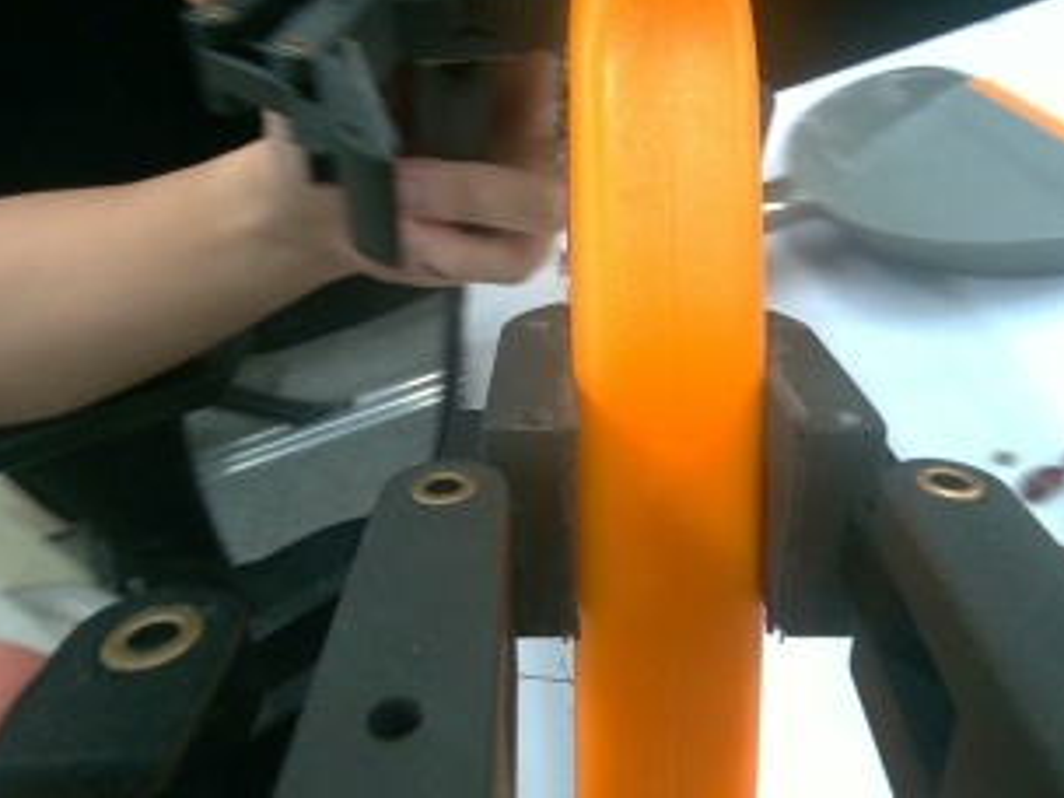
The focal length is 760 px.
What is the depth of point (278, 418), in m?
1.437
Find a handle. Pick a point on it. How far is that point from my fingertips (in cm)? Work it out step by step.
Where the fingertips would meet: at (653, 436), depth ≈ 11.2 cm
Handle: at (666, 379), depth ≈ 8.1 cm
Forward = object depth - fingertip depth = 8.1 - 11.2 = -3.1 cm
Right of the fingertips ≈ -0.1 cm
Down from the fingertips ≈ -0.8 cm
Distance = √(forward² + right² + down²) = √((-3.1)² + (-0.1)² + (-0.8)²) = 3.2 cm
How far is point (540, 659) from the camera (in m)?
0.255
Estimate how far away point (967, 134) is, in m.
0.395
